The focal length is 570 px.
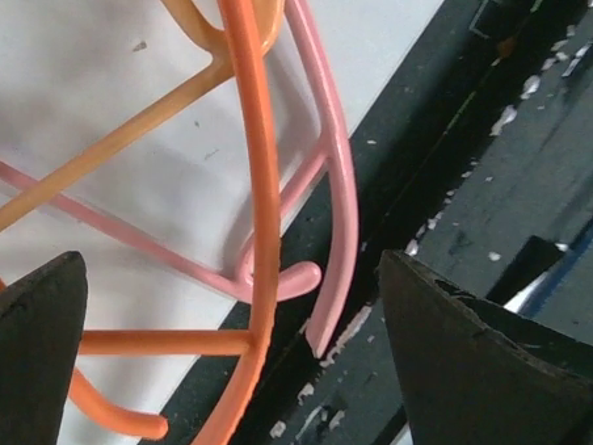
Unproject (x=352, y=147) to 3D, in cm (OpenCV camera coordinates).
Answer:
(1.8, -2.5, 18.9)

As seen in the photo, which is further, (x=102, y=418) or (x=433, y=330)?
(x=102, y=418)

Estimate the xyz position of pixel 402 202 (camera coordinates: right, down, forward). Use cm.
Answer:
(3.6, -0.7, 20.2)

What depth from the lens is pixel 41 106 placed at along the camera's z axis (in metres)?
0.15

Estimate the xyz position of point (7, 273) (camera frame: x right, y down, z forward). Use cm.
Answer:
(-8.7, 1.5, 16.2)

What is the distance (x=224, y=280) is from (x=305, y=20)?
8.3 cm

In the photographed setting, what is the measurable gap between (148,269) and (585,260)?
16.1 centimetres

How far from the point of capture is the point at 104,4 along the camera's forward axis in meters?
0.14

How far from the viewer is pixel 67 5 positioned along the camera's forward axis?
14.2cm

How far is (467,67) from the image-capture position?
0.646ft

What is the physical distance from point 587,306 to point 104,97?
0.19 meters

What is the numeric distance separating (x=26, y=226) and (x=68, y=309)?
0.04 m

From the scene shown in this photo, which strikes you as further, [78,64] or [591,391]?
[78,64]

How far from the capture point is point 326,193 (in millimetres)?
187

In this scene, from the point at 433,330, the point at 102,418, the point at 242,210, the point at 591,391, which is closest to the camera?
the point at 591,391

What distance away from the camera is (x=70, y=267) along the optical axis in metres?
0.13

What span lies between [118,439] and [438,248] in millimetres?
130

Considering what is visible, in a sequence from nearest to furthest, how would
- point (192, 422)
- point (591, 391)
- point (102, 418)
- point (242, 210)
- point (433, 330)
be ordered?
1. point (591, 391)
2. point (433, 330)
3. point (102, 418)
4. point (242, 210)
5. point (192, 422)

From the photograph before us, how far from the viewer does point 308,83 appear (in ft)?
0.56

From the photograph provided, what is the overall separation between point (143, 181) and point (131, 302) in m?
0.04

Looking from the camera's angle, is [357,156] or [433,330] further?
[357,156]

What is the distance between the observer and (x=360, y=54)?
6.82 inches

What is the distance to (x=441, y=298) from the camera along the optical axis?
11.1 centimetres
